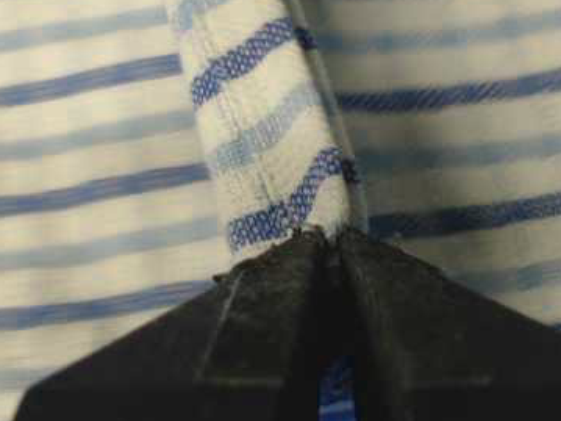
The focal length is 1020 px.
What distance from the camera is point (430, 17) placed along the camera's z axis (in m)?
0.223

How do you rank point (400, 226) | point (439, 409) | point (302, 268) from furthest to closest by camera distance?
point (400, 226)
point (302, 268)
point (439, 409)

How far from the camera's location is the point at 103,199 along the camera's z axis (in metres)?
0.219

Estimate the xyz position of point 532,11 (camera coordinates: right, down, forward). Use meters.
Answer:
(0.055, -0.043, 0.221)

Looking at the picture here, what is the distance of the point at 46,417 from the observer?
8.1 cm

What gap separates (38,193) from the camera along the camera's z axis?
0.729 ft

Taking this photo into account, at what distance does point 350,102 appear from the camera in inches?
8.55

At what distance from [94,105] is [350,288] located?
0.363 feet

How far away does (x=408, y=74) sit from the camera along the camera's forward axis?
219mm

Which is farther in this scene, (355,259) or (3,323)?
(3,323)

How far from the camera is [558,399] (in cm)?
8.3

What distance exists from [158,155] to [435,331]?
12.6cm

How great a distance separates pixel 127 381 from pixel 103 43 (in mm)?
153

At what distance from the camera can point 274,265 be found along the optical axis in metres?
0.133

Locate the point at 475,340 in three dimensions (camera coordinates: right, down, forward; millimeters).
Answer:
(19, 13, 100)

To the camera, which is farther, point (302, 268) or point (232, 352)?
point (302, 268)

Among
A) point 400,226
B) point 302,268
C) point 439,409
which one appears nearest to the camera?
point 439,409

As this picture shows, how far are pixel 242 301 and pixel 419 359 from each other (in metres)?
0.028

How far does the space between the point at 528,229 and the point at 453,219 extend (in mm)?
15

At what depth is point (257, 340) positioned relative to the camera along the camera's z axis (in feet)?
0.335

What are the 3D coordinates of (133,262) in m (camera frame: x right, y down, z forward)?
(-0.031, 0.011, 0.215)
